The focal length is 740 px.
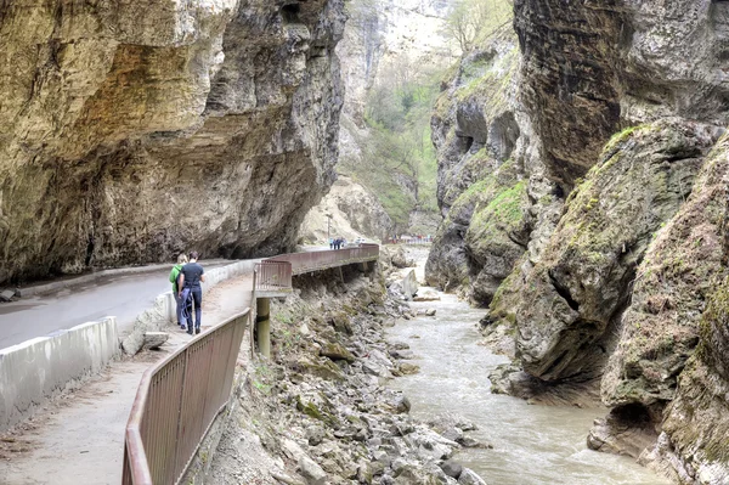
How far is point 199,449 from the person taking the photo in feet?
25.9

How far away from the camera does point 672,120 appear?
18.6 meters

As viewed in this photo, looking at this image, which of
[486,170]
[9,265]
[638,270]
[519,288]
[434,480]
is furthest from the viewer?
[486,170]

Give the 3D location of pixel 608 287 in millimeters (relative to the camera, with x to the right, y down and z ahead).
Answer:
(6073, 1121, 18359)

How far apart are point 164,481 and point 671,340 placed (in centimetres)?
1126

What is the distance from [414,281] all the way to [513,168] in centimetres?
1090

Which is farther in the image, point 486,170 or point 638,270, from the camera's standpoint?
point 486,170

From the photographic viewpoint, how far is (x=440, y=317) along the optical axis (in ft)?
123

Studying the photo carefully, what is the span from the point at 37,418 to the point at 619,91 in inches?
879

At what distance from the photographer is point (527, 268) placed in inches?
1174

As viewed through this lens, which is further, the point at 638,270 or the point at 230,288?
the point at 230,288

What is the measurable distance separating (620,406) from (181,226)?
2097 centimetres

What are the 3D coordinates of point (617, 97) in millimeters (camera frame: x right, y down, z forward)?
(8793, -5018, 25562)

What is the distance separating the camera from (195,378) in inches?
288

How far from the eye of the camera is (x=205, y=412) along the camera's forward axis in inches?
320

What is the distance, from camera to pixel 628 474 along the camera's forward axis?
44.2ft

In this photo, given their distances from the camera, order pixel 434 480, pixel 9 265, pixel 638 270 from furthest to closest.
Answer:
1. pixel 9 265
2. pixel 638 270
3. pixel 434 480

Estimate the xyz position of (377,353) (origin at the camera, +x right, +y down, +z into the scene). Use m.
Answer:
(0.43, 3.76, 25.08)

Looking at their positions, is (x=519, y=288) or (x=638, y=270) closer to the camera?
(x=638, y=270)

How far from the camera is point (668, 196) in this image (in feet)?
58.7

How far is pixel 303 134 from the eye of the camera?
1383 inches

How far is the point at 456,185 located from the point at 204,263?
1189 inches

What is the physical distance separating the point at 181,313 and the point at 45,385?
18.3 feet
